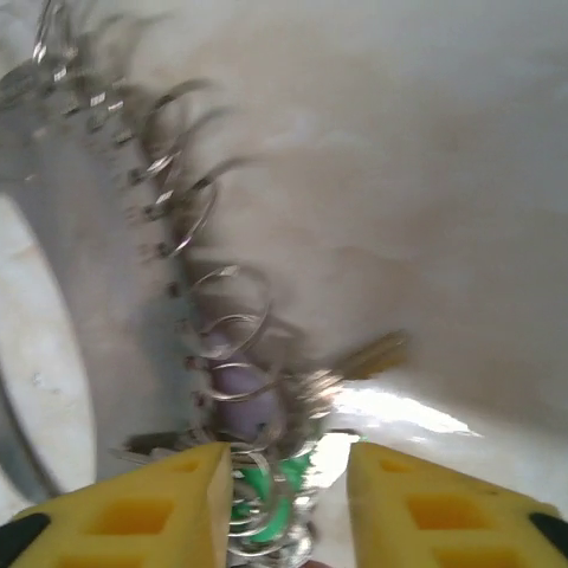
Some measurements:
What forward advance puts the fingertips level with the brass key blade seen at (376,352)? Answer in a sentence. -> The brass key blade seen at (376,352) lies ahead of the gripper tips, along the gripper axis, by 0.025 m.
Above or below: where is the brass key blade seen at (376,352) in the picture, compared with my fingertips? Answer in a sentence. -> In the picture, the brass key blade seen at (376,352) is above the fingertips.
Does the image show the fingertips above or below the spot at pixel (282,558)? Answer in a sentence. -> In the image, the fingertips are above the spot at pixel (282,558).
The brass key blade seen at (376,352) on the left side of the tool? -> No.
